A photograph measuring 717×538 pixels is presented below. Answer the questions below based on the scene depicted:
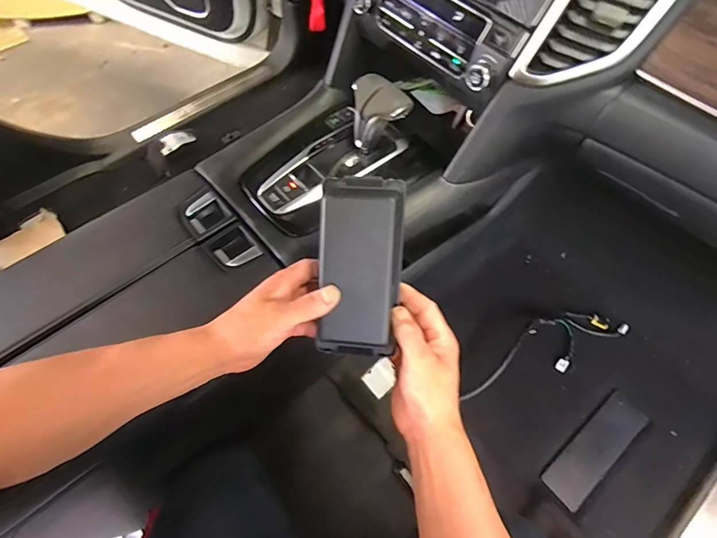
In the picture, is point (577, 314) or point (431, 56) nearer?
point (431, 56)

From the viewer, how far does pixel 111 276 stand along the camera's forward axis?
0.45m

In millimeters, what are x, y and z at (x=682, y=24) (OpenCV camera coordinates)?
(298, -225, 380)

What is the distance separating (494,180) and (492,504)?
0.39 meters

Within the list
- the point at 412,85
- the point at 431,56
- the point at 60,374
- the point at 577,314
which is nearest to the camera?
the point at 60,374

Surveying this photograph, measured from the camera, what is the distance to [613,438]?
2.609 ft

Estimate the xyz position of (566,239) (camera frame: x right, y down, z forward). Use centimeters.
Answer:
(48.2, -6.7, 95.4)

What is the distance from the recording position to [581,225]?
0.93 m

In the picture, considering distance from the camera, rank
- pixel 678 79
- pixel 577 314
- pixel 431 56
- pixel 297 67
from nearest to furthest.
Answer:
pixel 678 79 < pixel 431 56 < pixel 577 314 < pixel 297 67

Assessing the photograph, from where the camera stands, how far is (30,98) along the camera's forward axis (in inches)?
72.59

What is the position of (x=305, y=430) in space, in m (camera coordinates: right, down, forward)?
(-0.106, 0.322, 0.824)

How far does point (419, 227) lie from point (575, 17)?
0.27 m

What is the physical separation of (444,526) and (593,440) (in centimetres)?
61.2

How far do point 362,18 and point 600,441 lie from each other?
84.4 cm

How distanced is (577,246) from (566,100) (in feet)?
1.96

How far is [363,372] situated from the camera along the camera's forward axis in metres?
0.80

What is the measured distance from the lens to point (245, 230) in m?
0.49

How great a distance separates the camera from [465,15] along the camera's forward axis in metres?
0.46

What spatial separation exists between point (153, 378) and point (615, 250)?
968mm

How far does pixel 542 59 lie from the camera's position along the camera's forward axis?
1.402 feet

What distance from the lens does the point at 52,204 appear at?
1.02 meters

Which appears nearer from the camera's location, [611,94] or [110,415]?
[110,415]

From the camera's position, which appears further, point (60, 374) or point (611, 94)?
point (611, 94)
